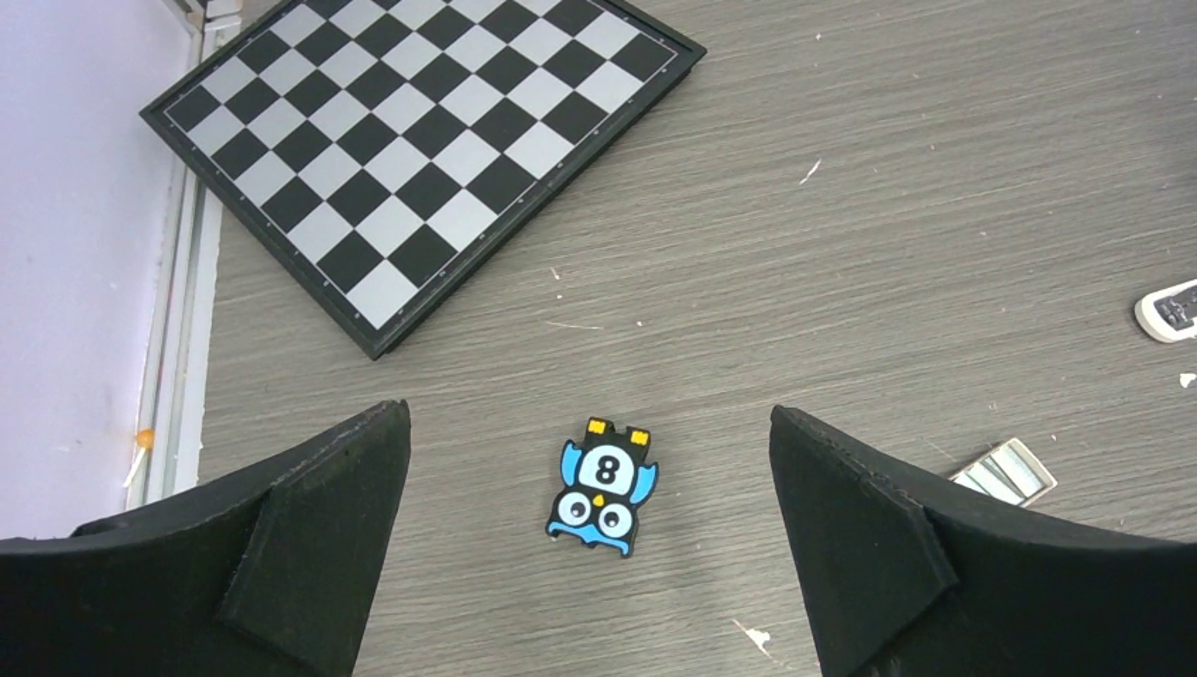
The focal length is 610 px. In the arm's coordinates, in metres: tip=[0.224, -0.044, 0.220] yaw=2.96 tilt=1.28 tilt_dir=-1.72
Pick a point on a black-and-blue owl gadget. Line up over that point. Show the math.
Black-and-blue owl gadget: pixel (609, 478)
Where the gripper would land: (631, 516)
Error right in the picture: about -0.012 m
Error up in the picture: about 0.020 m
Picture right, in the arm's axes = (cos(yaw), sin(yaw)) = (cos(2.96), sin(2.96)) = (-0.984, 0.181)
Picture up, in the arm's axes = (-sin(yaw), cos(yaw)) = (-0.181, -0.984)
Move = error right * picture right + error up * picture up = -0.012 * (-0.984, 0.181) + 0.020 * (-0.181, -0.984) = (0.008, -0.022) m
New position = tip + move = (0.224, -0.044) + (0.008, -0.022) = (0.232, -0.066) m
Length of the move = sqrt(0.008^2 + (-0.022)^2) = 0.023 m
Already lined up (within 0.02 m)? 0.023 >= 0.02, so no
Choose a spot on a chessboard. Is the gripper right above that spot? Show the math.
Chessboard: pixel (388, 123)
Where the gripper would land: (631, 516)
Error right in the picture: about -0.169 m
Error up in the picture: about 0.276 m
Picture right, in the arm's axes = (cos(yaw), sin(yaw)) = (cos(2.96), sin(2.96)) = (-0.984, 0.181)
Picture up, in the arm's axes = (-sin(yaw), cos(yaw)) = (-0.181, -0.984)
Move = error right * picture right + error up * picture up = -0.169 * (-0.984, 0.181) + 0.276 * (-0.181, -0.984) = (0.116, -0.302) m
New position = tip + move = (0.224, -0.044) + (0.116, -0.302) = (0.340, -0.346) m
Length of the move = sqrt(0.116^2 + (-0.302)^2) = 0.324 m
Lined up (within 0.02 m)? 0.324 >= 0.02, so no
